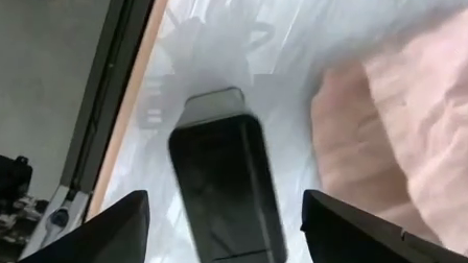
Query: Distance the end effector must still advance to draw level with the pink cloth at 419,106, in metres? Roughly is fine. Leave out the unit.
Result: 0.06
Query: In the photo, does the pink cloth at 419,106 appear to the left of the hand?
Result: nope
